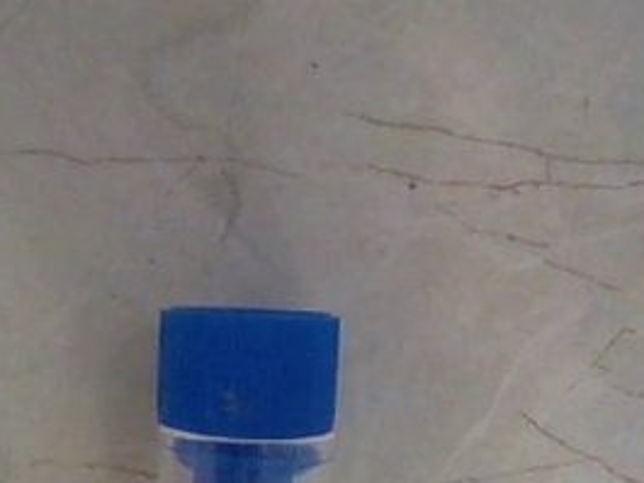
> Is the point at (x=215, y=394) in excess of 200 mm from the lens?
No.
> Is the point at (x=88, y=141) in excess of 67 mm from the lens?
Yes.
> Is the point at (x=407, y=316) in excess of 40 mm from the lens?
Yes.
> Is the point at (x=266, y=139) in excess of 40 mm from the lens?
Yes.
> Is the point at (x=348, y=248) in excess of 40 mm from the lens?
Yes.
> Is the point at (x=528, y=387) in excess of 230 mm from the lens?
No.
